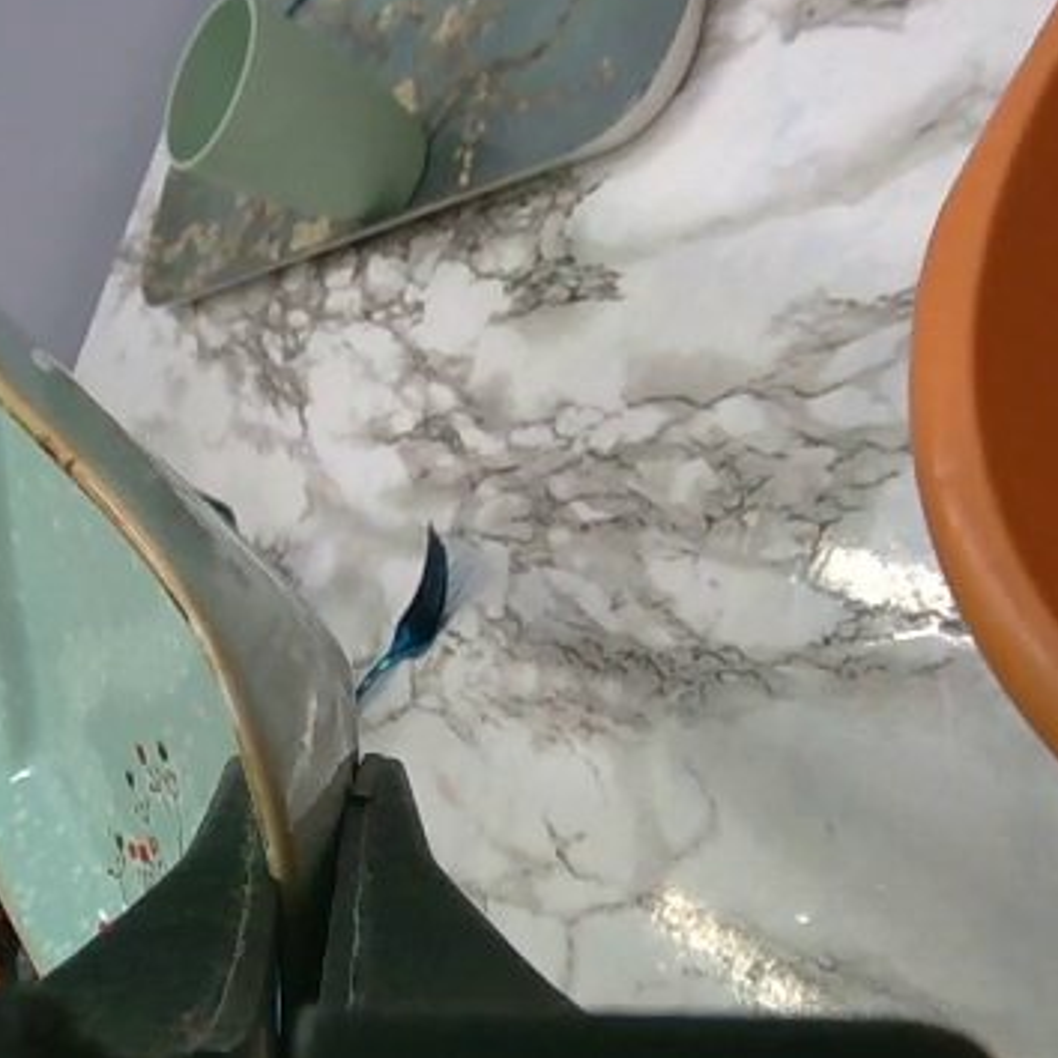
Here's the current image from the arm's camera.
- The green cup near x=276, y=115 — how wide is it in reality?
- 7.0cm
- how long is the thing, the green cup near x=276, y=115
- 11.8cm
